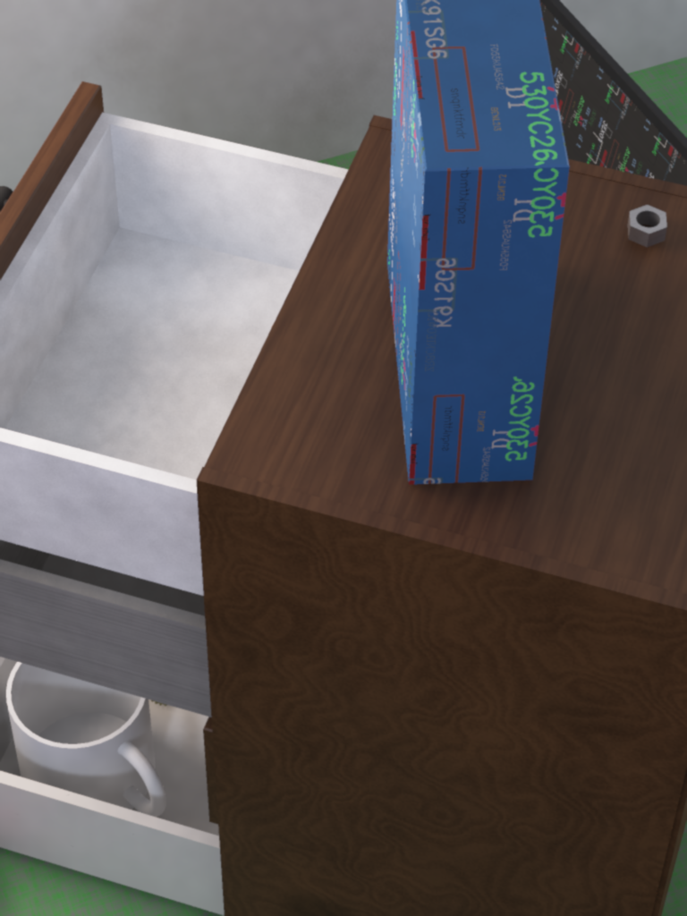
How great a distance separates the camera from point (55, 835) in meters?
1.422

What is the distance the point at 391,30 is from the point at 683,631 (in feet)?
3.006

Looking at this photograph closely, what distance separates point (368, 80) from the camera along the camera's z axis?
1861mm

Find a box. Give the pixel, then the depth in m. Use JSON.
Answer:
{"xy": [473, 233], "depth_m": 0.939}

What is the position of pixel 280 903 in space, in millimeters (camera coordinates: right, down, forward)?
(-39, 273, 1359)

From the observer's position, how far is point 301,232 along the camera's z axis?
1.291 m

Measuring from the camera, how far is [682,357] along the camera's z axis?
1.122 meters

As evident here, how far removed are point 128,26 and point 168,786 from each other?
1.971ft

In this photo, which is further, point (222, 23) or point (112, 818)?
point (222, 23)

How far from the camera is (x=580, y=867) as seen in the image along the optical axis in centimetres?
121.6

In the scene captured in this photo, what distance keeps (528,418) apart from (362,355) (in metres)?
0.121

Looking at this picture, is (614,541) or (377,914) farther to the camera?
(377,914)

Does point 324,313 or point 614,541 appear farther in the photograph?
point 324,313

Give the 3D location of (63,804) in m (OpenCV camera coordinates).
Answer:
(-0.175, 0.217, 1.388)

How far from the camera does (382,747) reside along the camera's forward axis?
1.190 metres

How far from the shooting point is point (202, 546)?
1.105 meters

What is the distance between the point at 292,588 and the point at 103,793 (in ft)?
1.281

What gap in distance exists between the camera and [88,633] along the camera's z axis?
4.035ft
